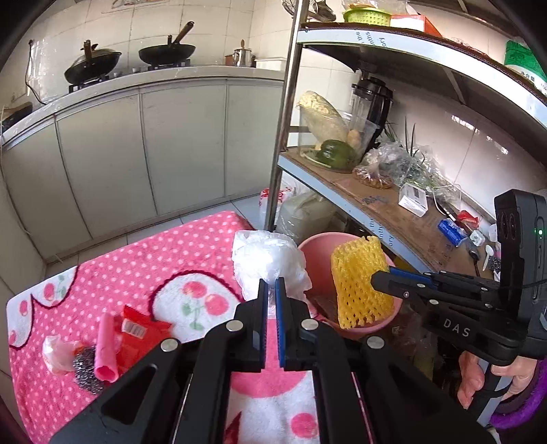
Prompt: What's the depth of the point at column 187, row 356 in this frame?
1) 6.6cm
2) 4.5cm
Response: 1)

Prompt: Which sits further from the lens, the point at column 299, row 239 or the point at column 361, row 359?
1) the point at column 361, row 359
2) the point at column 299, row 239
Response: 2)

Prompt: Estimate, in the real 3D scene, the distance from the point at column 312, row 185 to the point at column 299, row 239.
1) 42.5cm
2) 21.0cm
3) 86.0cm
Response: 2)

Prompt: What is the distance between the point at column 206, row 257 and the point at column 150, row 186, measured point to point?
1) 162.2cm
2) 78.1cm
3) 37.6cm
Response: 2)

